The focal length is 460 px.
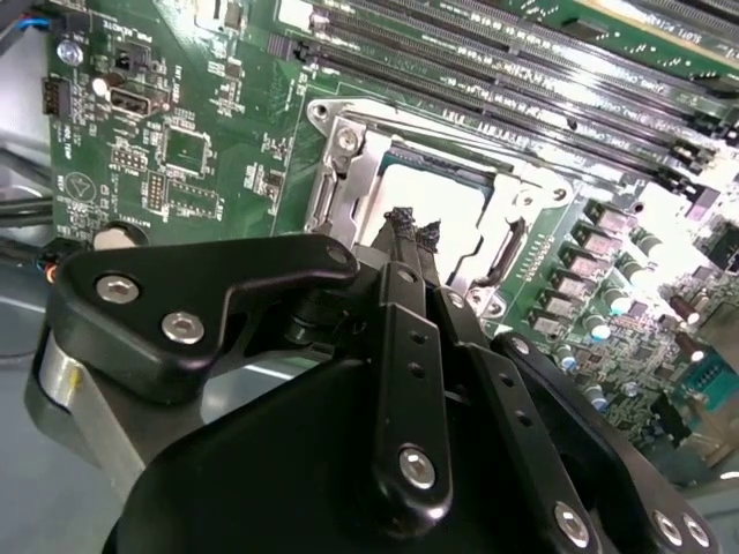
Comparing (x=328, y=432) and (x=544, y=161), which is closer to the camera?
(x=328, y=432)

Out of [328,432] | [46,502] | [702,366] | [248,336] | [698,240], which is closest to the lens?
[328,432]

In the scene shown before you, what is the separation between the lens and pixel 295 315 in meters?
0.107

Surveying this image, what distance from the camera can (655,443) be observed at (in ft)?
0.766

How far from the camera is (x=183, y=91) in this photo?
0.530ft

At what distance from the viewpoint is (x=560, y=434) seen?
101 millimetres

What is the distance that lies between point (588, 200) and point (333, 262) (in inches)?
4.59

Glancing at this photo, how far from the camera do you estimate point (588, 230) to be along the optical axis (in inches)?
6.97

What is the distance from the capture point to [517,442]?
0.247 ft

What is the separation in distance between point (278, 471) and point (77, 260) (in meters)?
0.046

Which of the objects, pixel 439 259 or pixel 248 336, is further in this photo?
pixel 439 259

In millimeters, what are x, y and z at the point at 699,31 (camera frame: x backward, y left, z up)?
(-140, -102, 75)

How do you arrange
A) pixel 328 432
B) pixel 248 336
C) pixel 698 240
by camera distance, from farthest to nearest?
pixel 698 240
pixel 248 336
pixel 328 432

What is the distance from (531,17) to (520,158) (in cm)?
4.6

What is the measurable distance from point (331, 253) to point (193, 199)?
3.80 inches

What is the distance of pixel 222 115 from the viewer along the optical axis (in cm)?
16.5

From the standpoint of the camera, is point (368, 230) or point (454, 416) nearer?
point (454, 416)

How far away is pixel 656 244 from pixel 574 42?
0.271 ft

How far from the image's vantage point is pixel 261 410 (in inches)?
2.73

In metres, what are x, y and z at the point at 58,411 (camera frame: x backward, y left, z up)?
(-0.076, 0.052, -0.023)

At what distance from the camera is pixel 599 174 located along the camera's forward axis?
0.554 feet

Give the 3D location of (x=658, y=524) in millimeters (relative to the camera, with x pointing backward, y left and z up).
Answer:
(-76, -49, -42)

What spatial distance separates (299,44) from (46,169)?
0.133 m
